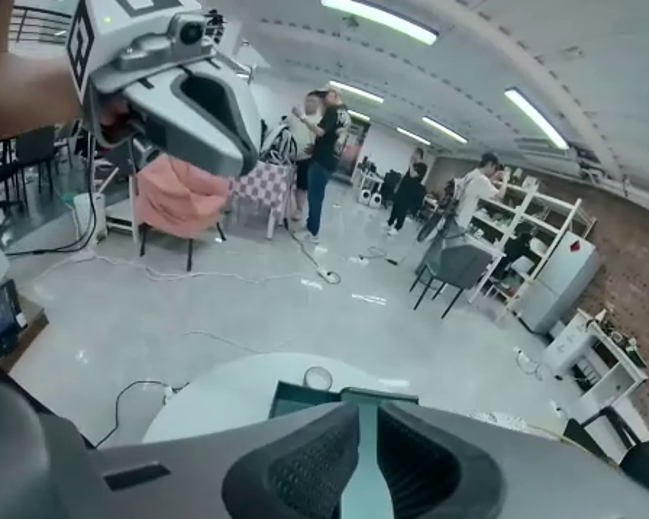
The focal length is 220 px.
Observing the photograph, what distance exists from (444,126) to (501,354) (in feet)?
23.089

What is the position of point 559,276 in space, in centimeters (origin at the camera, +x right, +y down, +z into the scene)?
(442.0, 15.7, 275.4)

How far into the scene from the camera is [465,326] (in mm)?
2687

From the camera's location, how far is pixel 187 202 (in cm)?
202.2

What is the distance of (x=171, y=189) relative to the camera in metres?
1.937

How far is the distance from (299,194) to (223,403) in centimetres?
420.2

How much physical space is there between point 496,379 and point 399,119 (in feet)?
26.140

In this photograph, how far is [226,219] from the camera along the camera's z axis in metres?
3.678

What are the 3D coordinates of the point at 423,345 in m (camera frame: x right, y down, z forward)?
(1.094, 0.956, 2.156)

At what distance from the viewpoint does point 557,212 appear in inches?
140.10

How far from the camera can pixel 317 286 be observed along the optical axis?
268.3cm

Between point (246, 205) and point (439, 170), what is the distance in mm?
6238

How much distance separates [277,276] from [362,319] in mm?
1131

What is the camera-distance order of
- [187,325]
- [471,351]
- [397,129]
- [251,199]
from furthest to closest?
[397,129] → [251,199] → [471,351] → [187,325]

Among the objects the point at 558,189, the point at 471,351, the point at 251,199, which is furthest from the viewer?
the point at 558,189

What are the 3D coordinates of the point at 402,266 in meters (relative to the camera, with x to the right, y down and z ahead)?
(1.444, 0.104, 3.948)

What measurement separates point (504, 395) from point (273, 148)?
427.4cm

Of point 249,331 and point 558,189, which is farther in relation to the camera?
point 558,189

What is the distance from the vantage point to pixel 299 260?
311.9 cm

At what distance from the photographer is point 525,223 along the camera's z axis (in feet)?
13.748

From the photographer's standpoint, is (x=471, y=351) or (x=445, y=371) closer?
(x=445, y=371)

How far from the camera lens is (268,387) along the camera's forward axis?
0.467 meters

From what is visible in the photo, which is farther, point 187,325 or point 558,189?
point 558,189
